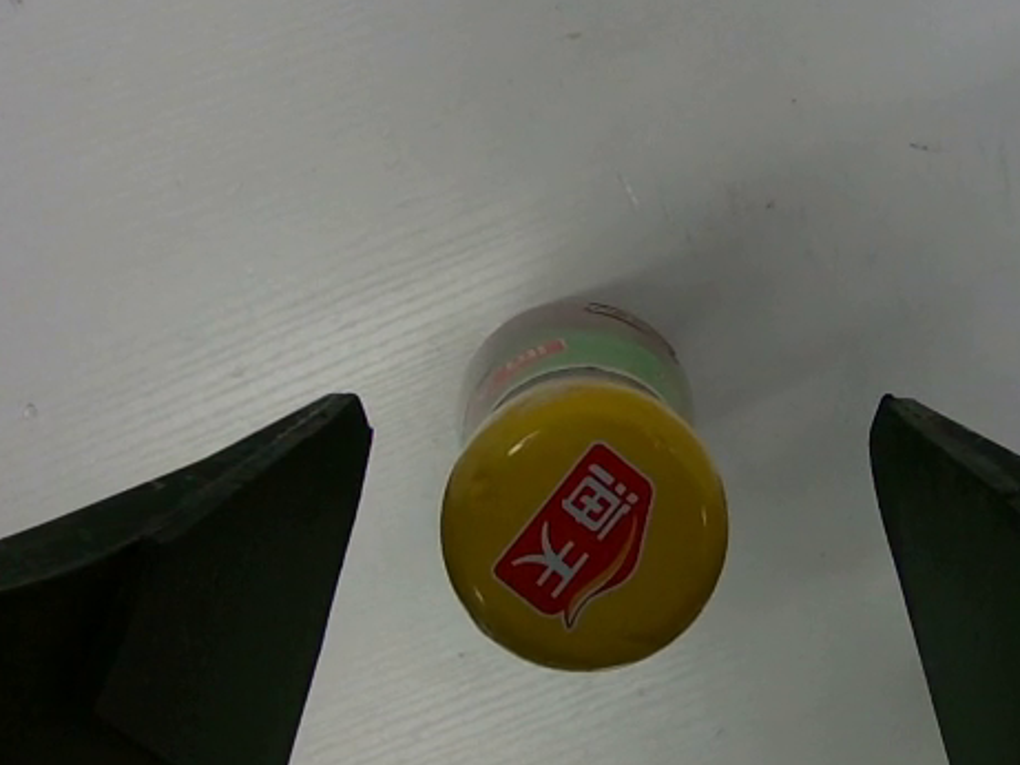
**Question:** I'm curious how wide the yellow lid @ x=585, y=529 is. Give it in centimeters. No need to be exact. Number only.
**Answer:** 3

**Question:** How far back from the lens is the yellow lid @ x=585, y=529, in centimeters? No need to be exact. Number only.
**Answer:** 10

